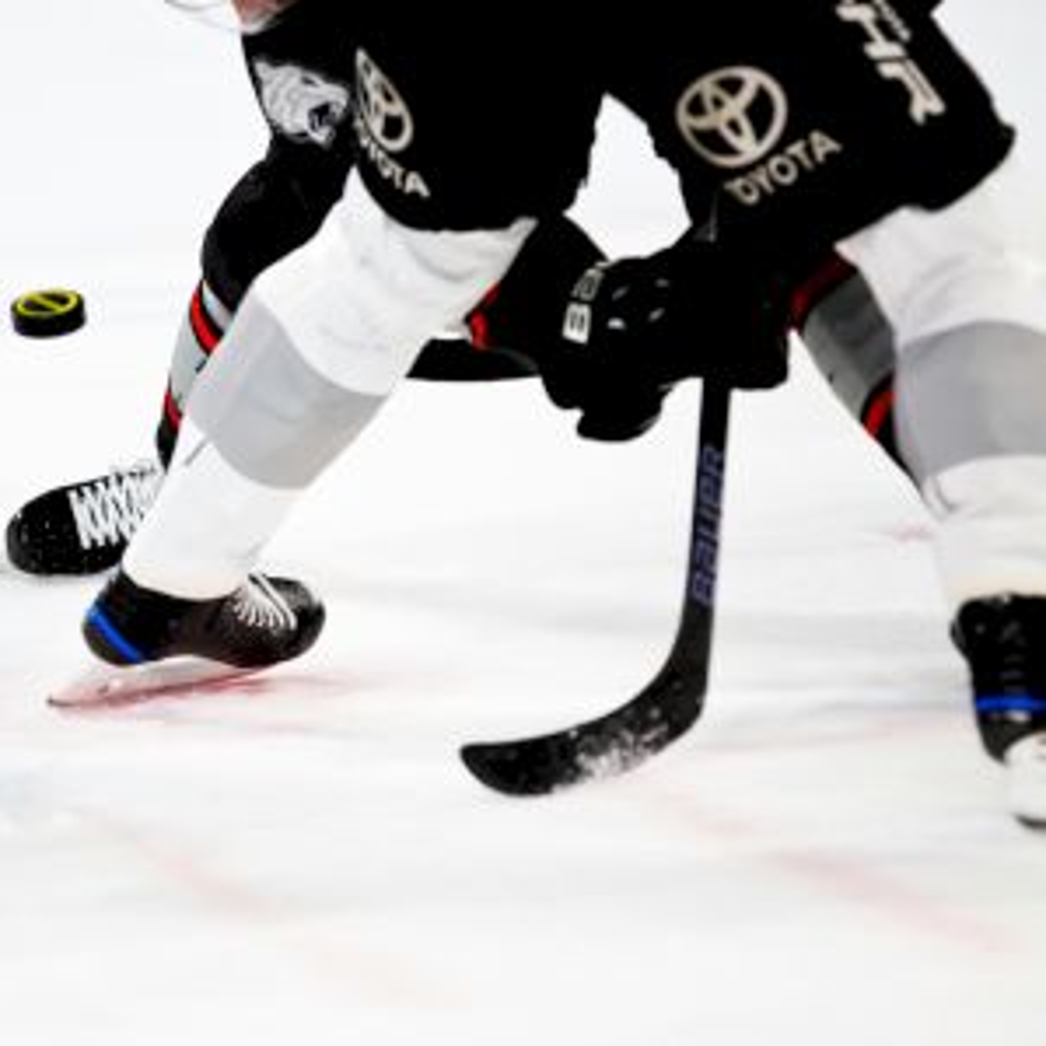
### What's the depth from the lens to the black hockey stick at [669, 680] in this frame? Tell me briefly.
3.07 metres, roughly.

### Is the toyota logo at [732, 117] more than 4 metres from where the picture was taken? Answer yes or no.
No.

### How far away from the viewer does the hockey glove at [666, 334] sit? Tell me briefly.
Maybe 3.07 metres.

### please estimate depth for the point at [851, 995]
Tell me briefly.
Depth: 2.57 metres.

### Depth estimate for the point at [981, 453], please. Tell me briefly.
Approximately 2.80 metres.

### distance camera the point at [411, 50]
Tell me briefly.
It's roughly 2.84 metres from the lens.

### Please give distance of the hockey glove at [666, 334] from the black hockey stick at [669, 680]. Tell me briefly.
~0.30 metres

